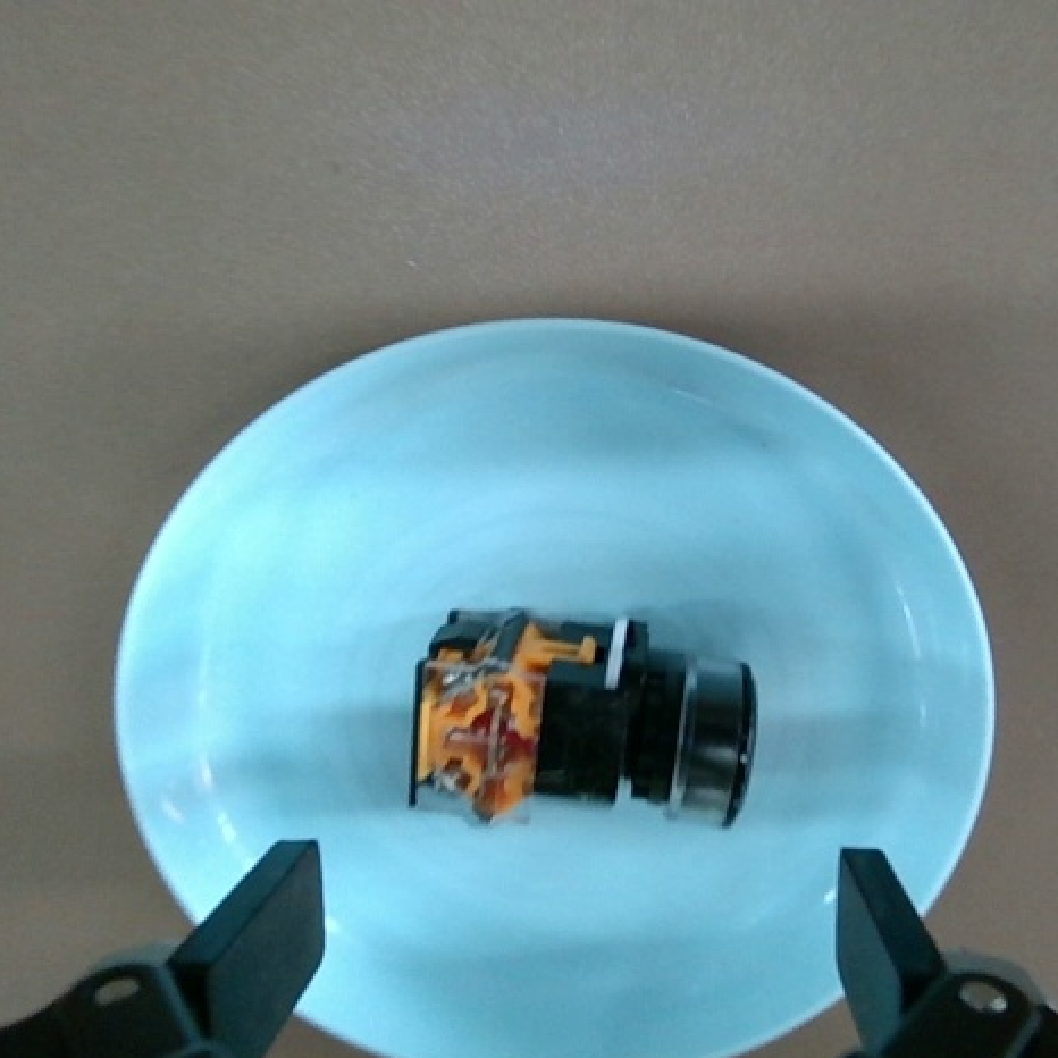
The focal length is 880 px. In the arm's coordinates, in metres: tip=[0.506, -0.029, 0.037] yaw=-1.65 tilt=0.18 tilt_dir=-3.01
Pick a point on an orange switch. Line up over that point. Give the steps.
Orange switch: at (573, 736)
Going straight down, the gripper lands at: (589, 810)
Offset right in the picture ≈ -0.002 m
Offset up in the picture ≈ 0.018 m
Picture right, in the arm's axes = (cos(yaw), sin(yaw)) = (cos(-1.65), sin(-1.65)) = (-0.079, -0.997)
Picture up, in the arm's axes = (-sin(yaw), cos(yaw)) = (0.997, -0.079)
Move = offset right × picture right + offset up × picture up = -0.002 × (-0.079, -0.997) + 0.018 × (0.997, -0.079) = (0.018, 0.001) m
Goal = tip + move = (0.506, -0.029) + (0.018, 0.001) = (0.524, -0.028) m
Length of the move = √(0.018² + 0.001²) = 0.018 m
Already lined up (within 0.02 m)? 0.018 < 0.02, so yes
